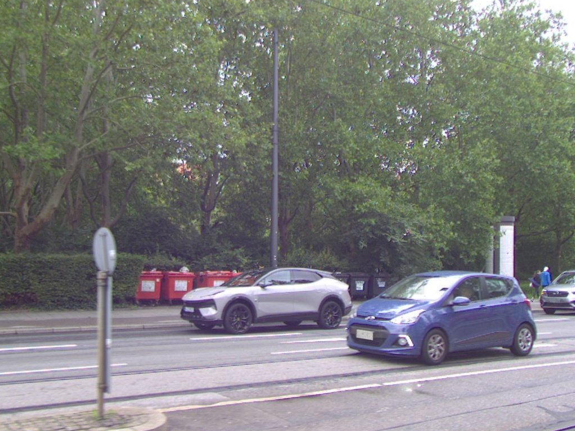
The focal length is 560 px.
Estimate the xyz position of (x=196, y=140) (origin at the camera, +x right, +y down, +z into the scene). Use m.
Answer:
(-3.02, -2.39, 18.36)

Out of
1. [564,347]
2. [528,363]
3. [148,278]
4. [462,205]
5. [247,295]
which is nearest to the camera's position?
[528,363]

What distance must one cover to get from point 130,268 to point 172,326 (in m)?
6.10

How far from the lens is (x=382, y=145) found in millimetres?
31200

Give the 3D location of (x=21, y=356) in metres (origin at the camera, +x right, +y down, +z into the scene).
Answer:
(-4.32, 2.19, 8.44)

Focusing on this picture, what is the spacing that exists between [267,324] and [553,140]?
85.4ft

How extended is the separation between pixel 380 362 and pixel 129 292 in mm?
13279

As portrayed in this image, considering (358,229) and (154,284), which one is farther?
(358,229)

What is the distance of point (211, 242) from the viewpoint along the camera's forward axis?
25.4 metres

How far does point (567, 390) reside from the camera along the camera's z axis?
23.8 ft

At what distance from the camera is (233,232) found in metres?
30.0

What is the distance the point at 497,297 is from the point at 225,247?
657 inches

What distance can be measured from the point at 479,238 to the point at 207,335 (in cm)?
2225

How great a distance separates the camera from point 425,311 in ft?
30.7

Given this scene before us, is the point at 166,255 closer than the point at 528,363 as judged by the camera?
No

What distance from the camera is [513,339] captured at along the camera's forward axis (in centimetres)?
1075

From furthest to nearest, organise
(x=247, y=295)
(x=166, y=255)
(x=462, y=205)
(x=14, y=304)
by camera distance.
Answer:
(x=462, y=205) > (x=166, y=255) > (x=14, y=304) > (x=247, y=295)

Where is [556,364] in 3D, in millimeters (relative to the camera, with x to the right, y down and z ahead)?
(4032, 2192, 8929)

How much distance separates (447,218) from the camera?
2903cm

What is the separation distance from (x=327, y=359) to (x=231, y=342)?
8.98 ft

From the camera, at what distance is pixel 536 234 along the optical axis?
54.4 metres

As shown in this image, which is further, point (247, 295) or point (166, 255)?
point (166, 255)

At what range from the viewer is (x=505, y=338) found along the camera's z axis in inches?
412
